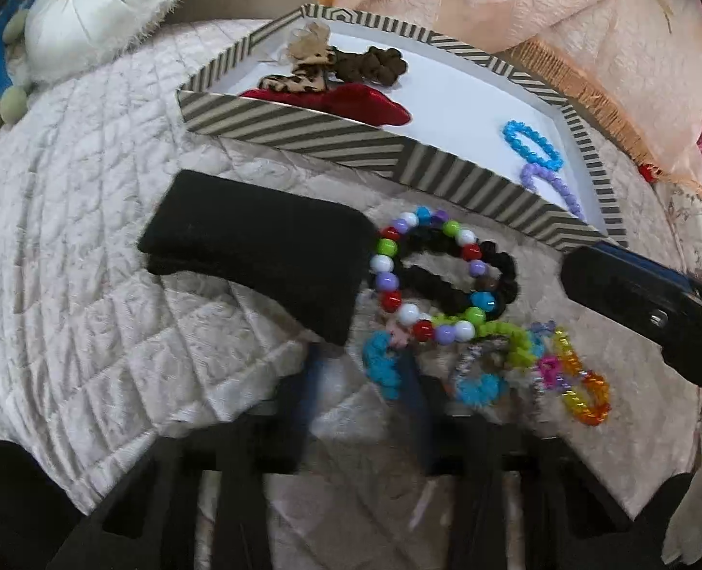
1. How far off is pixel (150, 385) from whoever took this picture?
10.3 cm
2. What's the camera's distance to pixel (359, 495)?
10.1 cm
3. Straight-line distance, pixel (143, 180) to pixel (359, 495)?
20.9 cm
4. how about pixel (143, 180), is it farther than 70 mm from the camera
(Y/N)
Y
